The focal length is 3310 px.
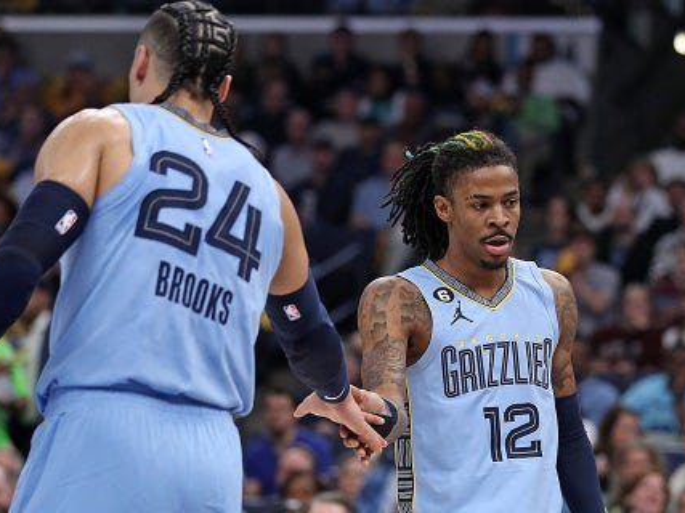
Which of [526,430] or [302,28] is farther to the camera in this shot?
[302,28]

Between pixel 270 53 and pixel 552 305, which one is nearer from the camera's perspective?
pixel 552 305

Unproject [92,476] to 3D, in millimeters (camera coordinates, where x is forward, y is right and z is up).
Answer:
(8012, -605, -534)

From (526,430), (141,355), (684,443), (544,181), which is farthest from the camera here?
(544,181)

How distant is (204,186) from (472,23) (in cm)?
2704

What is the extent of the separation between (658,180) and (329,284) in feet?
11.7

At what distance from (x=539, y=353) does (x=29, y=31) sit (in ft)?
86.8

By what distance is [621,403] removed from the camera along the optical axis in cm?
2336

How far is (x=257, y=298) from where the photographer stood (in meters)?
8.64

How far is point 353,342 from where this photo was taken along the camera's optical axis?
24839mm

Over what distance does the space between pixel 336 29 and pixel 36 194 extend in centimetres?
2618

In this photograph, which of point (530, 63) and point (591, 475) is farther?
point (530, 63)

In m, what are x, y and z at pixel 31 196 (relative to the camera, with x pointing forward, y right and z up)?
(8.03, -0.75, 0.15)

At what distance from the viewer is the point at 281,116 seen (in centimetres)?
3253

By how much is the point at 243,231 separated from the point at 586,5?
91.1 feet

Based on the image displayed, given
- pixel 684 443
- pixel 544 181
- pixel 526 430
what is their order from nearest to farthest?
pixel 526 430 → pixel 684 443 → pixel 544 181

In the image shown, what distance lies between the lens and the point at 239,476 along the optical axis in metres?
8.45

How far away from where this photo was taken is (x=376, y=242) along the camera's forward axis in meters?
28.8

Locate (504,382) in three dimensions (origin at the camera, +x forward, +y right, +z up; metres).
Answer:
(10.80, 0.53, -0.41)

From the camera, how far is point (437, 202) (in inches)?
447

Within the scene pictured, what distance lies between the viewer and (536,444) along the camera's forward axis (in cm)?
1078

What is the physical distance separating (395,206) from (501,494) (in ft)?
5.11

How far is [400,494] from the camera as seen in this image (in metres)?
10.9
